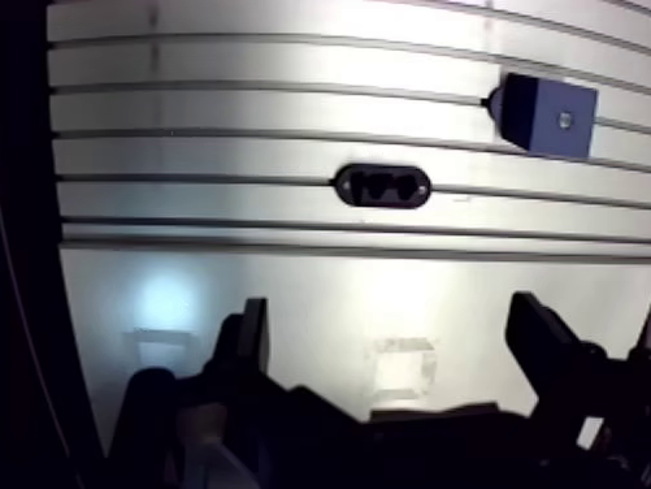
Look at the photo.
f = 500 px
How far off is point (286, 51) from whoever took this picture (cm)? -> Depth: 47.1 centimetres.
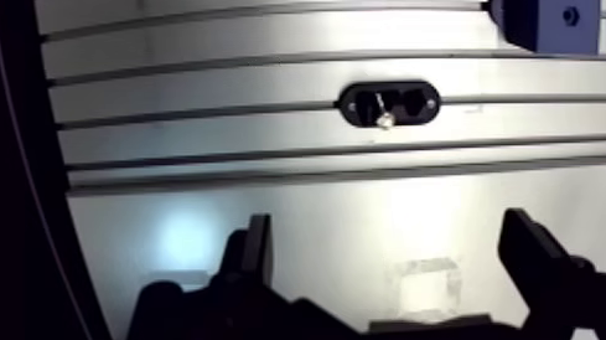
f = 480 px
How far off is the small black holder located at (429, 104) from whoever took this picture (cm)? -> Depth: 47.0 centimetres.
